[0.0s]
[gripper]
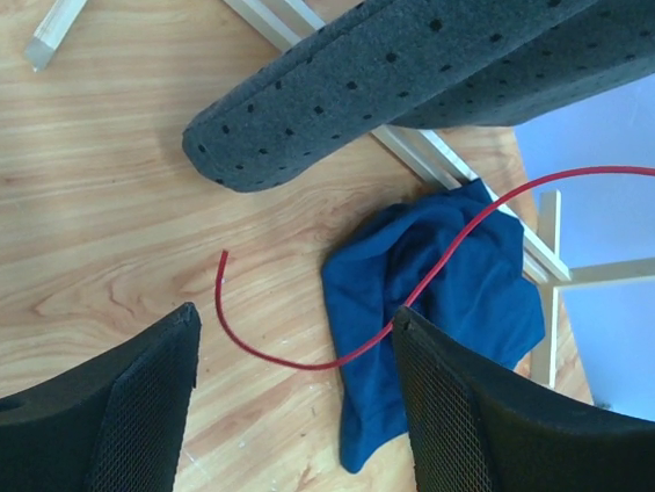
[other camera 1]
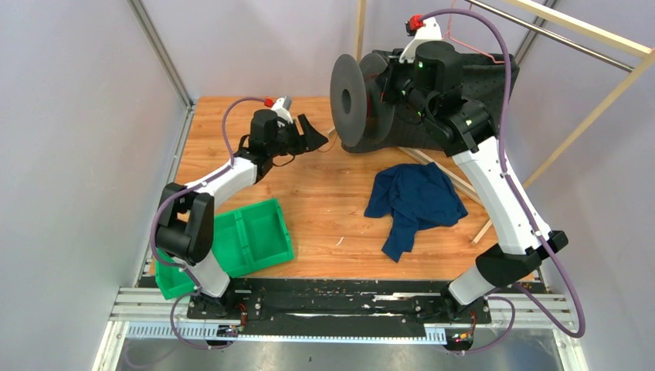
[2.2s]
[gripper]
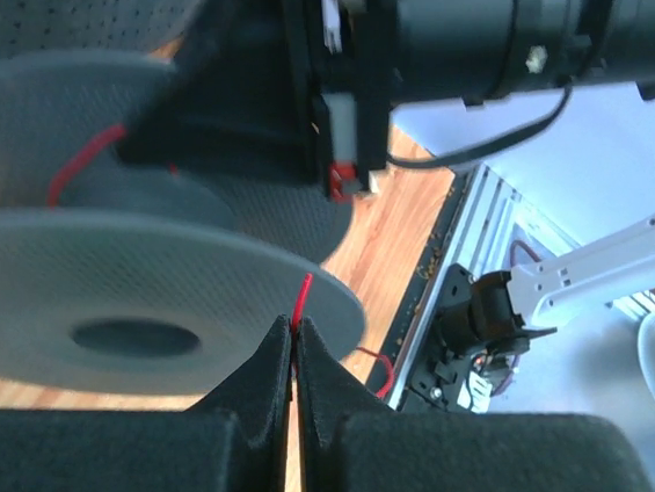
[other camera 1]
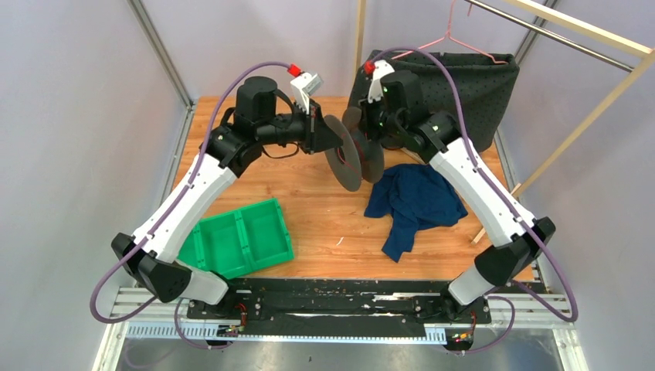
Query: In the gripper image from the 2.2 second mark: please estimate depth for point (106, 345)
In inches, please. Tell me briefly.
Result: Close to 8 inches.
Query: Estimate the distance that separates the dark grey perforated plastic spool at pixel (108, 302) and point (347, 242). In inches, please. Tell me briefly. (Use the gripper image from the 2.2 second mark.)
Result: Roughly 19 inches.
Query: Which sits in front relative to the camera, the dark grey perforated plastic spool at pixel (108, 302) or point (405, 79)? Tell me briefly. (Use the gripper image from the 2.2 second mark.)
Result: Point (405, 79).
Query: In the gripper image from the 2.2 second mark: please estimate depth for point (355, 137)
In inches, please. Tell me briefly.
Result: 6 inches.
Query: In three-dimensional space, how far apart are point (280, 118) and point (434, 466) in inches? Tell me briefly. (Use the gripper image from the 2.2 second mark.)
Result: Roughly 6 inches in a straight line.
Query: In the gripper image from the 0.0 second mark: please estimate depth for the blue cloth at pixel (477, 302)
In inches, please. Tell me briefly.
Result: About 17 inches from the camera.
